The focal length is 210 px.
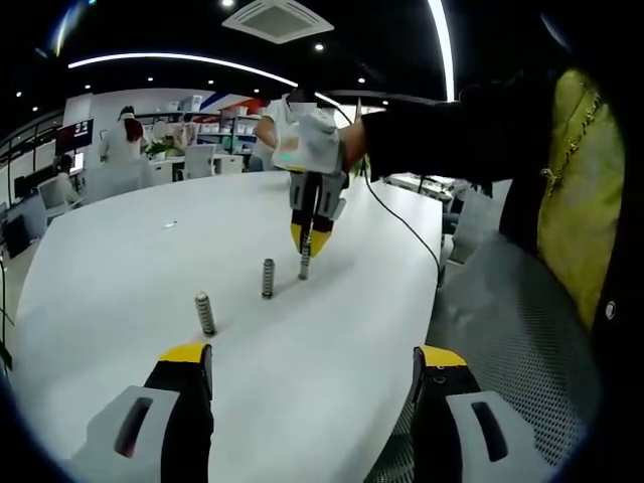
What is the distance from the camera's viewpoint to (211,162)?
253.5cm

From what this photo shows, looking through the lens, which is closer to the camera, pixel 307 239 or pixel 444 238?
pixel 307 239

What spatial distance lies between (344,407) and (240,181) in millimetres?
1076

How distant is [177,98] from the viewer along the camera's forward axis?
10.702 ft

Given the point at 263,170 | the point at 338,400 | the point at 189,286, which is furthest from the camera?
the point at 263,170

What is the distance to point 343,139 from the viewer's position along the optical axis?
260mm

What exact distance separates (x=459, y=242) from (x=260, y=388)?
1286 mm

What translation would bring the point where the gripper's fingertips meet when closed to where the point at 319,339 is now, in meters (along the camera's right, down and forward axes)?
(-0.001, 0.047, 0.121)

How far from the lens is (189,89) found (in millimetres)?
3345

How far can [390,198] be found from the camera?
1.19 metres

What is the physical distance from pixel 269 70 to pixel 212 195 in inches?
173.66

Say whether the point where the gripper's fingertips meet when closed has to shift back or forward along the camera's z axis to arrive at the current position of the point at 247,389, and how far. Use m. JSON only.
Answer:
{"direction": "forward", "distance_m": 0.046}

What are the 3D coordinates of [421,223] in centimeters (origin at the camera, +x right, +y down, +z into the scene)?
(42.3, -10.9, 79.0)

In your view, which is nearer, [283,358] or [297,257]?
[283,358]

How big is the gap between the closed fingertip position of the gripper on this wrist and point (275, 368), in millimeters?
108

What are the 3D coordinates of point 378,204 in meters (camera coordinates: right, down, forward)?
(0.288, -0.215, 0.952)

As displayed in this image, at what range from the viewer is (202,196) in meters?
0.69

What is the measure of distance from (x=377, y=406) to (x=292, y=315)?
0.15 metres

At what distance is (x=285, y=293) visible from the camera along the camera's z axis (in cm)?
30.3

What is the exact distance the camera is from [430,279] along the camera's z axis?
0.40 meters

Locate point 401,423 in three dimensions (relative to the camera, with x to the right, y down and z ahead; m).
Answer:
(0.087, 0.177, 0.151)

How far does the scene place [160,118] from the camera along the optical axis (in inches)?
125.55

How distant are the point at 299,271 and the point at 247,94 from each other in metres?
6.25

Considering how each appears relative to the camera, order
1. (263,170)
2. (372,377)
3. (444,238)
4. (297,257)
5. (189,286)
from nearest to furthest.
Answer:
(372,377)
(189,286)
(297,257)
(444,238)
(263,170)

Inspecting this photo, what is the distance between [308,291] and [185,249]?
25.7 centimetres

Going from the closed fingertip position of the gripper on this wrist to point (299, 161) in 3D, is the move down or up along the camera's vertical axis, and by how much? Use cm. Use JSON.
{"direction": "up", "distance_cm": 15.6}

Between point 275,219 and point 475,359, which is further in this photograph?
point 275,219
